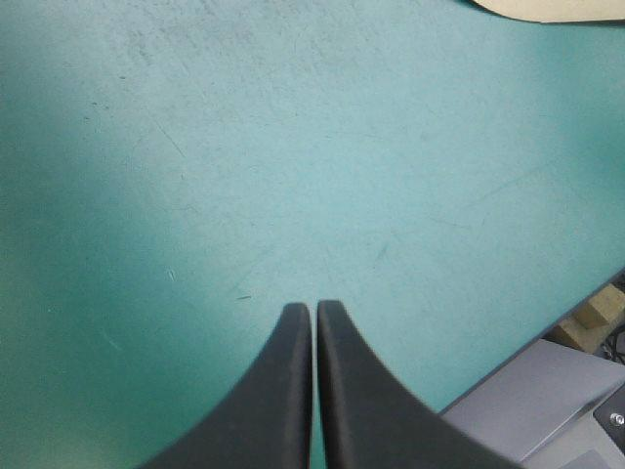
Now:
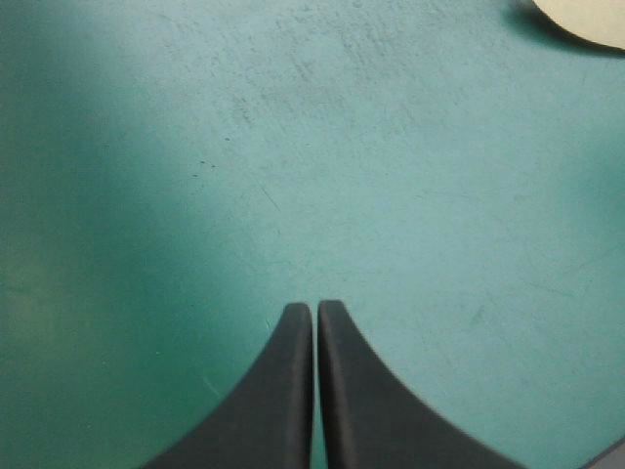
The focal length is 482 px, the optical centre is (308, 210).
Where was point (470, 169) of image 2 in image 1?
[378, 108]
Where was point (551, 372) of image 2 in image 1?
[449, 302]
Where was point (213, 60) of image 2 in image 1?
out of view
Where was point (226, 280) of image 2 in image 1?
[125, 230]
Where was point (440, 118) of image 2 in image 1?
[350, 56]
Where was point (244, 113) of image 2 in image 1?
[141, 49]
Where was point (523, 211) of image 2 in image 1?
[428, 149]
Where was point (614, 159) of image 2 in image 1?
[515, 96]
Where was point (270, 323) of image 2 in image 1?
[175, 272]
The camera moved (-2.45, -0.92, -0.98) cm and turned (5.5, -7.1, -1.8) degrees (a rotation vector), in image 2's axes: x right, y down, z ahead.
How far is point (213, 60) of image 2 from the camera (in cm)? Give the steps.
In image 1: out of view, so can't triangulate
Depth ≈ 46.2 cm
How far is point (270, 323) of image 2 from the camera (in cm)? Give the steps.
In image 1: (175, 272)
Lens distortion: small
With the camera's turn undone = (175, 272) rotated by (-5.5, 7.1, 1.8) degrees = (233, 314)
Disparity in x = 233 − 270 = -37 px
Pixels from centre = 233 − 308 = -75 px
Depth = (focal length × move right − pixels from centre × move ahead) ÷ disparity = (482 × (-2.45) − (-75) × (-0.98)) ÷ (-37) = (-1180.9 − 73.5) ÷ (-37) = -1254.4 ÷ (-37) = 33.9 cm
